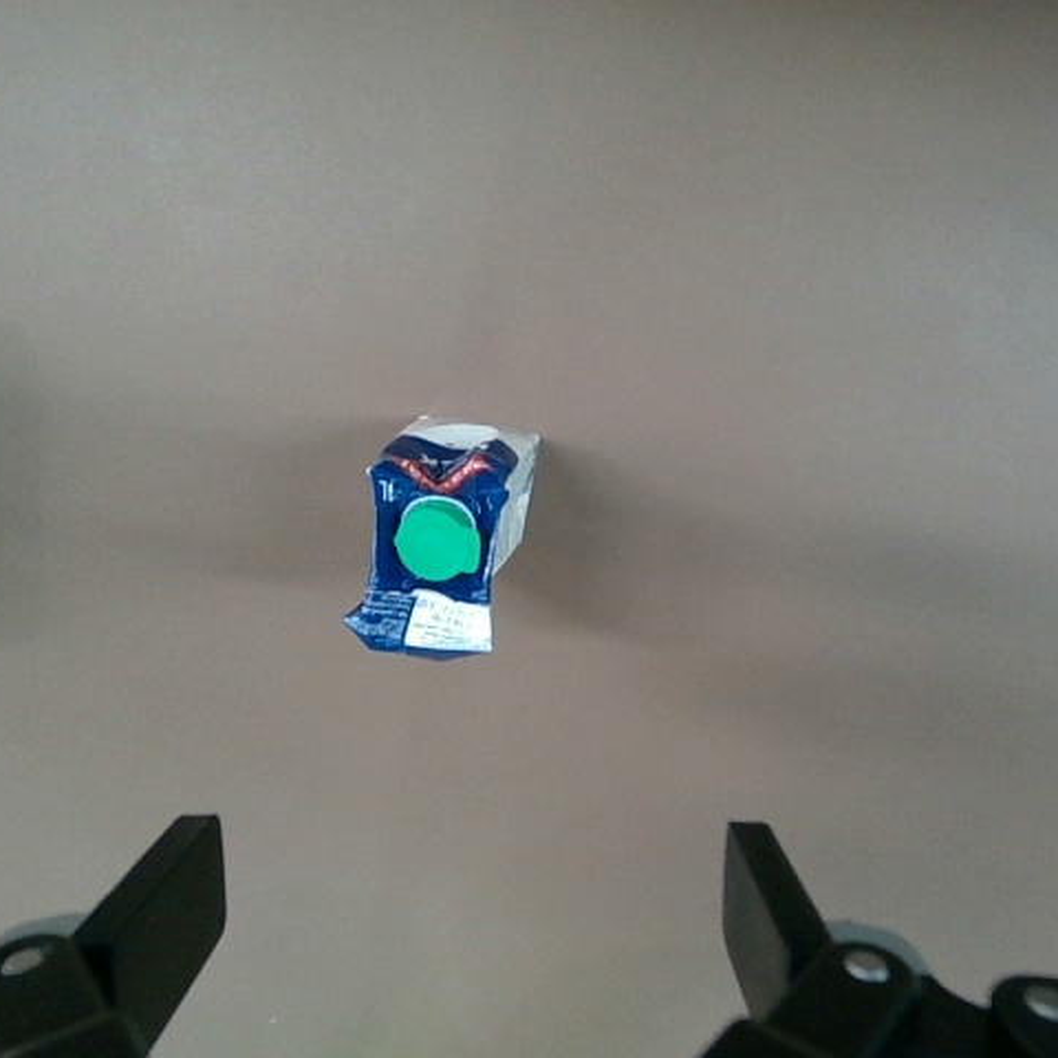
Camera distance of the green cap at <437, 538>? Tell me briefly. Answer: About 32.5 cm.
the green cap at <437, 538> how wide
Tell me briefly. Answer: 3.2 cm wide.
